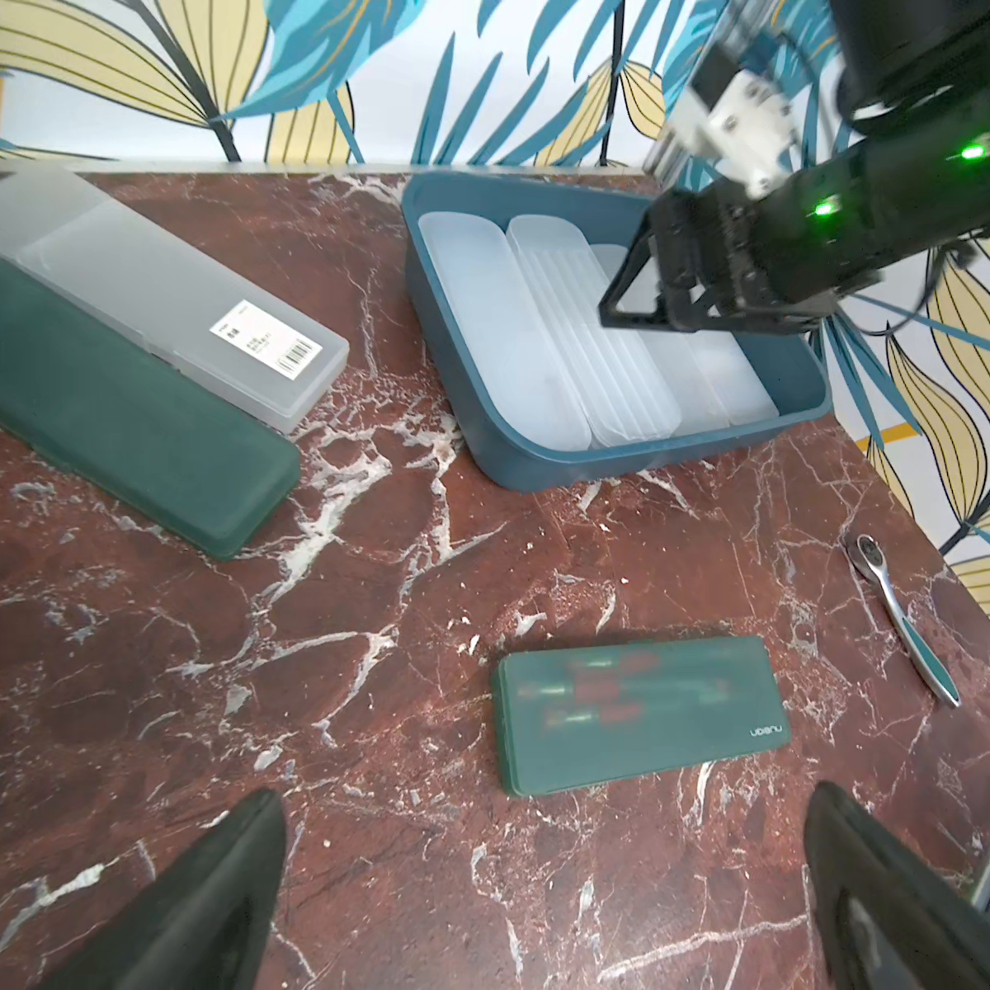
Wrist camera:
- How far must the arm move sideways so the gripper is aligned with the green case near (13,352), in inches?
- 10.7 inches left or so.
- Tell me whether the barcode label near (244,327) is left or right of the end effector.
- Looks like left.
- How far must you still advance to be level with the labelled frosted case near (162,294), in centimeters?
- 28.3 centimeters ahead.
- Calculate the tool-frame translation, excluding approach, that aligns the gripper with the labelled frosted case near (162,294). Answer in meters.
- Go 0.228 meters left and 0.037 meters up.
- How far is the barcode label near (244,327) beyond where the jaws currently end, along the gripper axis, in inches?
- Estimated 11.3 inches.
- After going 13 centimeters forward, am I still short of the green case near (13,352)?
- Yes.
